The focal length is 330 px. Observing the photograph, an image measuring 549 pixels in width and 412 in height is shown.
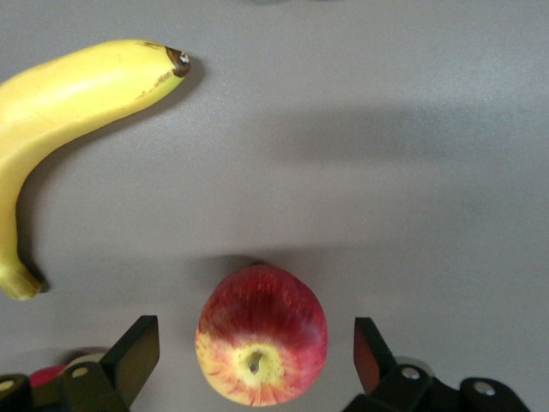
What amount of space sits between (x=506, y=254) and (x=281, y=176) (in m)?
0.158

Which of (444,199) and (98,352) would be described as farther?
(98,352)

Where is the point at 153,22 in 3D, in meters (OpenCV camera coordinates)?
(-0.071, -0.106, 0.188)

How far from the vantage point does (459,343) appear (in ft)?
0.776

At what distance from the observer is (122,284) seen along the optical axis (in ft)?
0.753

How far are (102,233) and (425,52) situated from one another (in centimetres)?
23.0

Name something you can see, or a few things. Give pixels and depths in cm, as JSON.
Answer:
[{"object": "banana", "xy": [64, 112], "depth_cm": 16.7}, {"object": "table", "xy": [412, 215], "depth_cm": 21.3}, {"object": "apple", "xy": [262, 332], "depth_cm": 16.5}]

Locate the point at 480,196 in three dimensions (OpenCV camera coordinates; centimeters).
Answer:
(12.9, -0.8, 20.9)

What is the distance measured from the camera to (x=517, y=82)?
0.192m

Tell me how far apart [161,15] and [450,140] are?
184 mm

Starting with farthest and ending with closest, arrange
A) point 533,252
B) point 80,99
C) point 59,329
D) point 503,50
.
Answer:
point 59,329
point 533,252
point 503,50
point 80,99

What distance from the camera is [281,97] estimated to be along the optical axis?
196mm

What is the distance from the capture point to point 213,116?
20.0 centimetres

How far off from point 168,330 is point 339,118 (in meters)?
0.187

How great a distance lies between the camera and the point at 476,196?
0.686 ft

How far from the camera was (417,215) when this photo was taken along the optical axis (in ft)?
0.700

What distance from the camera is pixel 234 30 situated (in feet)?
0.616

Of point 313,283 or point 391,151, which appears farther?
point 313,283
